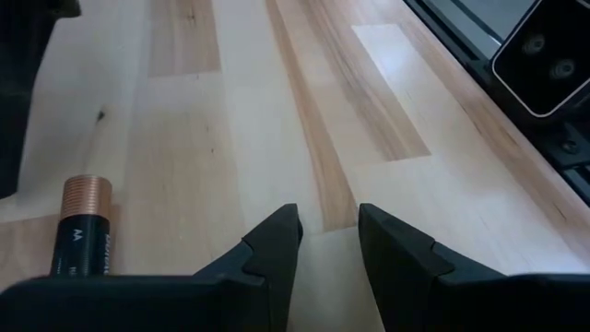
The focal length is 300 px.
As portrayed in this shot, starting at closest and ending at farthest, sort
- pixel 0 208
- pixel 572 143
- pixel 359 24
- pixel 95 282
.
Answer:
pixel 95 282 < pixel 0 208 < pixel 572 143 < pixel 359 24

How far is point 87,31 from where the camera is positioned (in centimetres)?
16.5

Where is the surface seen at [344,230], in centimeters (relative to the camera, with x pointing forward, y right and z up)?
(10.9, 1.7, -2.2)

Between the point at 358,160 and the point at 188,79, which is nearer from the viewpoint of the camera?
the point at 358,160

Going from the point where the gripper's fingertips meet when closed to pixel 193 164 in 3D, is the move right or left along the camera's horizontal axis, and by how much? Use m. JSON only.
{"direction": "left", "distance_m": 0.052}

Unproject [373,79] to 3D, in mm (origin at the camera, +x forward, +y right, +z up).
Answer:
(167, 43, 50)

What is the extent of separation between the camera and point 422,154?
139 millimetres

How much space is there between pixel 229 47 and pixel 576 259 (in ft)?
0.623

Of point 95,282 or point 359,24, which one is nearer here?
point 95,282

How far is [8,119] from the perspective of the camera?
9.5 centimetres

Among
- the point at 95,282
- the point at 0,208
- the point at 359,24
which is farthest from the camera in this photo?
the point at 359,24

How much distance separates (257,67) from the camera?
0.161m

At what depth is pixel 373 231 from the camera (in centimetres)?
8.9

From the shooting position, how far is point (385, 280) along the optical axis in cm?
8.1

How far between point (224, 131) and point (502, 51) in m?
0.161

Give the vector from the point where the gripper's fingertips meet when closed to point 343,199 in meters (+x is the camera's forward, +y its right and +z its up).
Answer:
(0.007, 0.008, 0.007)

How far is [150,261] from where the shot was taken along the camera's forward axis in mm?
98

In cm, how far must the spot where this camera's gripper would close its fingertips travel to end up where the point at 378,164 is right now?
3.8

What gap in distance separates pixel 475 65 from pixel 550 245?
0.116 m

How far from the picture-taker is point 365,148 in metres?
0.135

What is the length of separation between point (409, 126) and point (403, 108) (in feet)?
0.044

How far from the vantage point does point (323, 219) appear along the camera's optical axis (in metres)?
0.111

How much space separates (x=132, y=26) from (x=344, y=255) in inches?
6.80

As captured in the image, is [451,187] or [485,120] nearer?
[451,187]

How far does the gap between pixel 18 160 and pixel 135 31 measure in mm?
99

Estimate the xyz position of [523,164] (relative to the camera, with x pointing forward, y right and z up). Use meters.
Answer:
(0.147, 0.112, 0.002)

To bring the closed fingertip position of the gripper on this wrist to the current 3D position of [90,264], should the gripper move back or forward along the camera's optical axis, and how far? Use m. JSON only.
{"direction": "back", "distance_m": 0.023}
